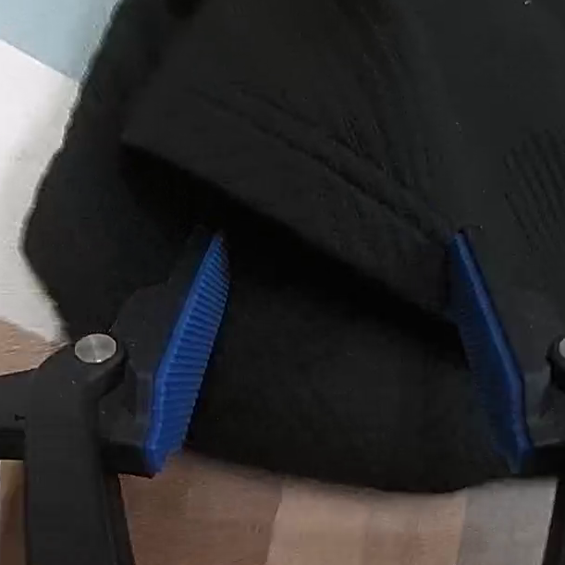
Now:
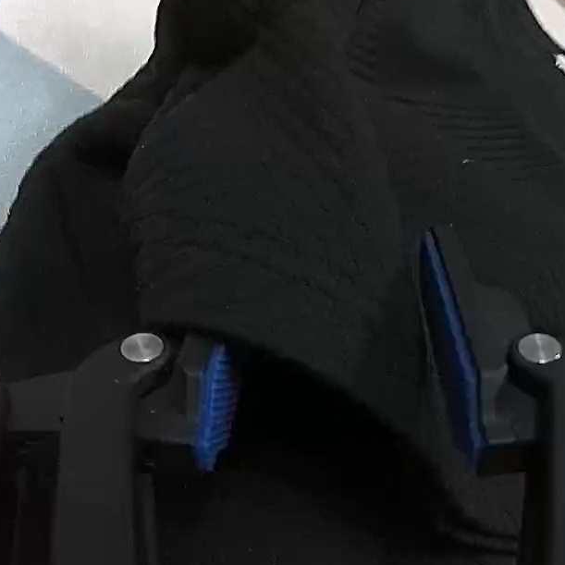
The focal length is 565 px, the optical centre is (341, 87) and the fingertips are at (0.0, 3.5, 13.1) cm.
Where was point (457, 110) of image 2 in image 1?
out of view
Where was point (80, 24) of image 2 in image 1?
out of view
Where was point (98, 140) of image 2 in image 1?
out of view
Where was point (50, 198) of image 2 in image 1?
[138, 28]
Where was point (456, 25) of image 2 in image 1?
out of view
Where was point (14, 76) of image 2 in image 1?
out of view
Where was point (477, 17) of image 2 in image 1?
out of view
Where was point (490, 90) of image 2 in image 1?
out of view
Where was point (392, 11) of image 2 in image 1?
out of view
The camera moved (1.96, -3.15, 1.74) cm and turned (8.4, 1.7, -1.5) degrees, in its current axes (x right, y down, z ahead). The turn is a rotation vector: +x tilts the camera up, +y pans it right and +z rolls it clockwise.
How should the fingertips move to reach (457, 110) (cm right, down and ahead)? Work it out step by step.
Match in image 1: out of view, so can't triangulate
Estimated depth ≈ 30.3 cm
Right of the camera = (x - centre x) * depth / focal length = (457 - 341) * 30.3 / 565 = 6.2 cm
Down from the camera = (y - centre y) * depth / focal length = (110 - 87) * 30.3 / 565 = 1.2 cm
Offset = (right, down, depth) - fingertips = (6.2, 1.2, 30.3) - (0.0, 3.5, 13.1) = (6.2, -2.3, 17.2) cm
Would the fingertips close on that exact spot? no
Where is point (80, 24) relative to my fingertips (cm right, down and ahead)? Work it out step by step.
Match in image 1: out of view, so can't triangulate
Estimated depth ≈ 20.4 cm
Right of the camera ≈ -10.2 cm
Down from the camera ≈ -2.5 cm
Offset = (right, down, depth) - fingertips = (-10.2, -2.5, 20.4) - (0.0, 3.5, 13.1) = (-10.2, -6.0, 7.3) cm
Would the fingertips close on that exact spot? no
